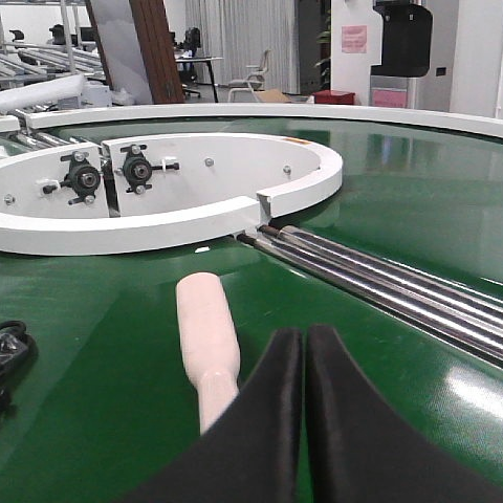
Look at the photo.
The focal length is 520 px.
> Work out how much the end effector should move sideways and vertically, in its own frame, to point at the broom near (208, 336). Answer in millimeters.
Shift 60 millimeters left and 118 millimeters down.
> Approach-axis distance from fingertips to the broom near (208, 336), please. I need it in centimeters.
19.8 centimeters forward.
